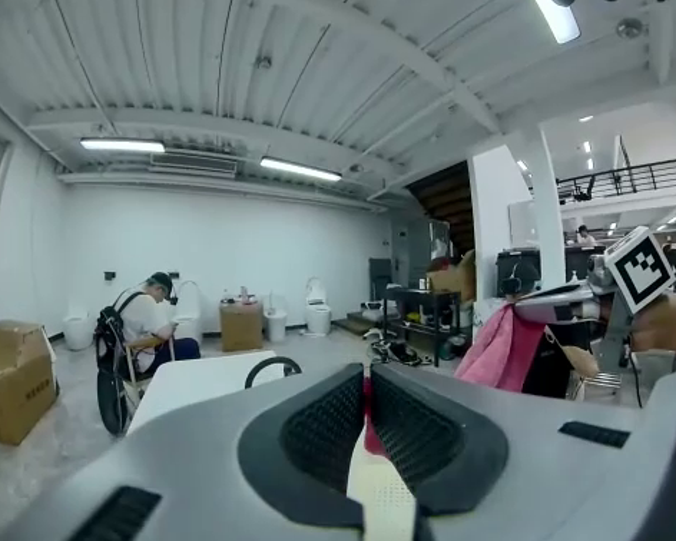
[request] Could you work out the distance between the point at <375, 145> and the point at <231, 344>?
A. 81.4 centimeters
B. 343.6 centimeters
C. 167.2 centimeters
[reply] B. 343.6 centimeters
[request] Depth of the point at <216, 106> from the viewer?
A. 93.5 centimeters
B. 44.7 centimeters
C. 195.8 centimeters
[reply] C. 195.8 centimeters
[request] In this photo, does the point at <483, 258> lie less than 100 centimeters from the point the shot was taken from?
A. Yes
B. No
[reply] B. No
